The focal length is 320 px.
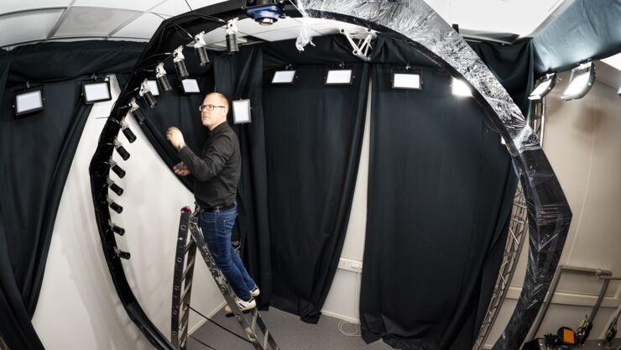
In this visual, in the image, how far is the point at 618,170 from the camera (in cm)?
262

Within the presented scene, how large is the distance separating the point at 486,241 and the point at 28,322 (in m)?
3.46

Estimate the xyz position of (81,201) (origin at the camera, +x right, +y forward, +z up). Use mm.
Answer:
(-1711, 2416, -201)

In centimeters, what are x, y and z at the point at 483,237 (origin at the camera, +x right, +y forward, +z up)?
(159, 297, -57)

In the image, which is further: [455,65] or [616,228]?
[616,228]

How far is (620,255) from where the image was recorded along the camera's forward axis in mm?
2715

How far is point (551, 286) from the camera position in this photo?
291cm

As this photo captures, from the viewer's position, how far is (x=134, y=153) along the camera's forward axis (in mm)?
2828

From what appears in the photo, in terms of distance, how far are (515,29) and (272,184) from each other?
2634 mm

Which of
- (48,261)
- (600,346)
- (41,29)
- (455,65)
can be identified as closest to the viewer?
(455,65)

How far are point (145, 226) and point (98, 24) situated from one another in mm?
1715

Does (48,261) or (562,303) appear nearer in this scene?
(48,261)

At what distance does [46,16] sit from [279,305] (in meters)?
3.41

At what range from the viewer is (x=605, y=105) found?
2.60 m

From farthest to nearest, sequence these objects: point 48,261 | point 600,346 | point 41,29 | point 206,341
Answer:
point 206,341, point 600,346, point 48,261, point 41,29

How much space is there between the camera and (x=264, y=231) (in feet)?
12.0

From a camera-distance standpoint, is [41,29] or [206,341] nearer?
[41,29]

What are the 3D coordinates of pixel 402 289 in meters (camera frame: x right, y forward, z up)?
(0.96, 3.37, -1.19)

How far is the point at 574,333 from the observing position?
2.76 meters

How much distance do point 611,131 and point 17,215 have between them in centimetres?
439

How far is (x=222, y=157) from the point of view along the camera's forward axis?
2195 mm

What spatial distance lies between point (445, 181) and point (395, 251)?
0.87m

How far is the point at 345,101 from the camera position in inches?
129
